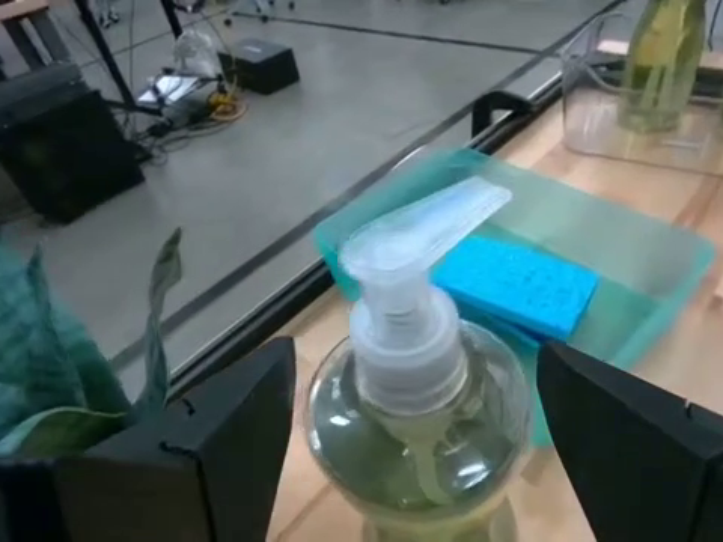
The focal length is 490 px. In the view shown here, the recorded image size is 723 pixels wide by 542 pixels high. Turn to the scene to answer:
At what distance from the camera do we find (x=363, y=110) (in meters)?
2.777

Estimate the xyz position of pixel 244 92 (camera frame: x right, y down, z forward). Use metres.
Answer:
(-0.773, -1.185, 3.272)

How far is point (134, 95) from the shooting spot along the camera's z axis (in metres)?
3.006

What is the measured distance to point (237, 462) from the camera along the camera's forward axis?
0.074 meters

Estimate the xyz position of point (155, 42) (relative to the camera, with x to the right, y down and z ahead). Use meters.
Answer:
(-1.537, -1.708, 3.696)

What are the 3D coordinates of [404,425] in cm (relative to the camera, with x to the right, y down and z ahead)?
(1.3, 4.8, 15.1)

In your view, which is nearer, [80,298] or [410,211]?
[410,211]

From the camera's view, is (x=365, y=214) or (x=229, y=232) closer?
(x=365, y=214)

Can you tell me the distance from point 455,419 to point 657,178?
479mm

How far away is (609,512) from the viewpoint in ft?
0.257

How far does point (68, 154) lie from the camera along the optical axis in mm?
2253

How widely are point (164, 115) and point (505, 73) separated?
2009mm

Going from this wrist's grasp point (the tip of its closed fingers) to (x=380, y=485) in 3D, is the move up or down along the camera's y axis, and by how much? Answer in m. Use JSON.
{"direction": "down", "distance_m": 0.048}

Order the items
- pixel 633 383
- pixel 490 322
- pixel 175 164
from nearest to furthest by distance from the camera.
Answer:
pixel 633 383 < pixel 490 322 < pixel 175 164

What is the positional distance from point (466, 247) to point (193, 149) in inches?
104.79

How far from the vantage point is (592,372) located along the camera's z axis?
0.086m

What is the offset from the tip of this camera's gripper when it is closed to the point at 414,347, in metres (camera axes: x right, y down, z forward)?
(0.001, 0.001, 0.028)

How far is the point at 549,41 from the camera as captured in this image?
306.2cm

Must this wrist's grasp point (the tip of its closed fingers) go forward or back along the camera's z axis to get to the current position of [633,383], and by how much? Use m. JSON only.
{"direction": "back", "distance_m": 0.028}

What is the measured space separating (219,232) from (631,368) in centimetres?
194.5

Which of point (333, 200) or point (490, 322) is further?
point (333, 200)

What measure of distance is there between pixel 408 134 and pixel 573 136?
1957 millimetres

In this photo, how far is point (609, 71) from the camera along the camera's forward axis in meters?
0.555

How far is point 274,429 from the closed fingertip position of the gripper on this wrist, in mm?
36

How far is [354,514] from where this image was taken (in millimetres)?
304

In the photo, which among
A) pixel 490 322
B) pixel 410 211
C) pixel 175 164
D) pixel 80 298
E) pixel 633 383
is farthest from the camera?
pixel 175 164

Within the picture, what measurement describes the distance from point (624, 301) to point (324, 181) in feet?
6.433
